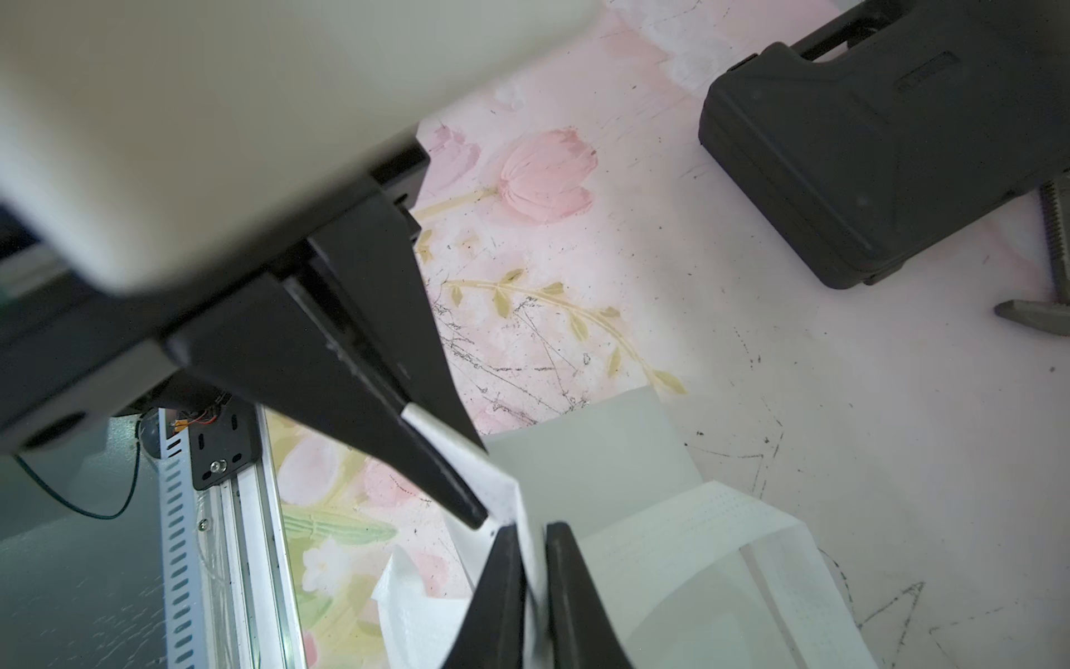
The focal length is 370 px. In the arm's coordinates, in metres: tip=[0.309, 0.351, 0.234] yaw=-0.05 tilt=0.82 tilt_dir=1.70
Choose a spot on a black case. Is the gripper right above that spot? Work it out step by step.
Black case: at (875, 147)
Going straight down, the gripper lands at: (532, 540)
Error right in the image: about 0.217 m
Error up in the image: about 0.218 m
Image right, in the arm's axes = (cos(yaw), sin(yaw)) = (cos(-0.05), sin(-0.05)) = (0.999, -0.050)
Image up, in the arm's axes = (-sin(yaw), cos(yaw)) = (0.050, 0.999)
Move = error right * image right + error up * image up = 0.217 * (0.999, -0.050) + 0.218 * (0.050, 0.999) = (0.228, 0.207) m
New position = tip + move = (0.309, 0.351) + (0.228, 0.207) = (0.537, 0.558) m
Distance to move = sqrt(0.228^2 + 0.207^2) = 0.308 m
Lined up (within 0.02 m)? 0.308 >= 0.02, so no
